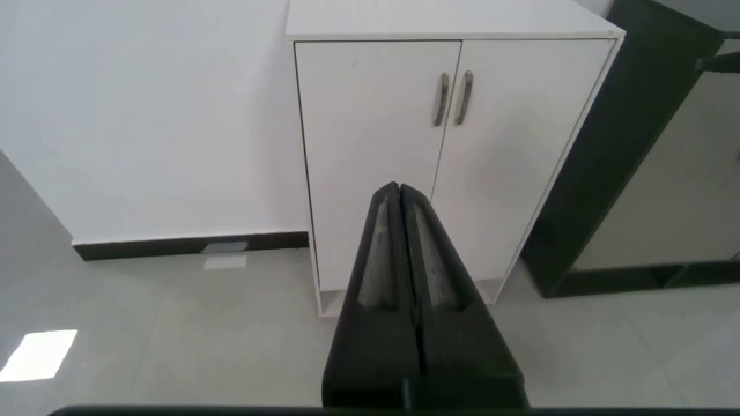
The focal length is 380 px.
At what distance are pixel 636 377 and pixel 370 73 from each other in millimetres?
979

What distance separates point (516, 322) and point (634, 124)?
1.889ft

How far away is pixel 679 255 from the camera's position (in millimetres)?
1022

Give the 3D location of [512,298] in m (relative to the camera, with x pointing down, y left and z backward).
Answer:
(0.246, -0.424, -1.090)

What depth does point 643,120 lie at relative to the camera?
2.347 ft

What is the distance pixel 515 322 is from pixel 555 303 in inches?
5.94

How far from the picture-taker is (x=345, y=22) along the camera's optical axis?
20.64 inches

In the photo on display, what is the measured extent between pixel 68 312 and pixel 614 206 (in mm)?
1379

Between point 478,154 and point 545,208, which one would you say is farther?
point 545,208

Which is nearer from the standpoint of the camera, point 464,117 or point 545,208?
point 464,117

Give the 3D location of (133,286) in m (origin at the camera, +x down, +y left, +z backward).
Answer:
(0.203, 0.658, -1.057)

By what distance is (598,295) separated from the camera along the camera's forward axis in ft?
3.615

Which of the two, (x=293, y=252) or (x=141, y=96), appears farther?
(x=293, y=252)

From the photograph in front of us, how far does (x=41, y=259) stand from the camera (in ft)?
3.642

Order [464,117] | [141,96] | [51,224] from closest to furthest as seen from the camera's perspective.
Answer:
[464,117]
[141,96]
[51,224]

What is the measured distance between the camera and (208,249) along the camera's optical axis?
1135 millimetres

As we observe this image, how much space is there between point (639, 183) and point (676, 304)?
553mm

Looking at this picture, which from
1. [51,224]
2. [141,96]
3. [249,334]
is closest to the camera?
[141,96]

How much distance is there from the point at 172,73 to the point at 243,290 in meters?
0.589

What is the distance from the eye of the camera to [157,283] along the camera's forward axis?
41.99 inches

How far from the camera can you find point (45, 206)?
1.256 meters

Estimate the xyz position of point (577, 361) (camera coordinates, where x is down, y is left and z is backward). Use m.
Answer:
(0.378, -0.540, -0.955)

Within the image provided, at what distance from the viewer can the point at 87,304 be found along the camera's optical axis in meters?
1.011
